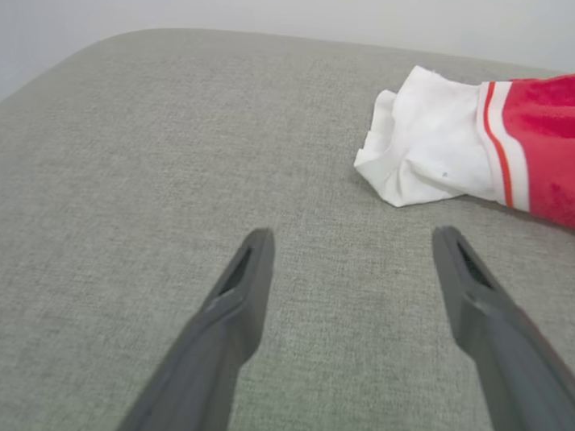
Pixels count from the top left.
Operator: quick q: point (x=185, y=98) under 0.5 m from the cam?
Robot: Yes
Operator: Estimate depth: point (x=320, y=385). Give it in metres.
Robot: Looks like 0.16 m.
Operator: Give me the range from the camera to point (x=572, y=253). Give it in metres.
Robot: That's 0.19 m.
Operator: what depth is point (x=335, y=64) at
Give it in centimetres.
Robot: Roughly 35 cm.
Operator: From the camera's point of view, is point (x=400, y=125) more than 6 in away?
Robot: Yes
